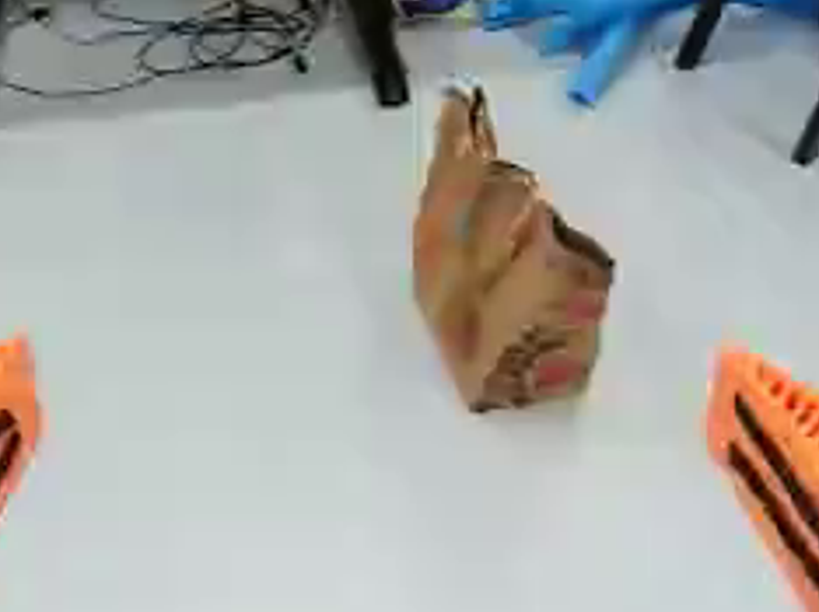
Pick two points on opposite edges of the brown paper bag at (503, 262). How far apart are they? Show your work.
Physical size ~ 41.5 cm
Opposite edges: (438, 131), (570, 394)
Size in pixels = sqrt((570 - 438)**2 + (394 - 131)**2) = 294 px
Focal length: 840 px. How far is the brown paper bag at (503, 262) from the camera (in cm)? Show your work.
Depth = focal length * physical size / size in pixels = 840 * 41.5 / 294 = 118.6 cm
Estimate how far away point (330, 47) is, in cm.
189.1
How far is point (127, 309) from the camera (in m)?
1.305
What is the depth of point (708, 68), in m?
1.840
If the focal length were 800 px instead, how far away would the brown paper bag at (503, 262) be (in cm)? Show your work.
Depth = focal length * physical size / size in pixels = 800 * 41.5 / 294 = 112.9 cm
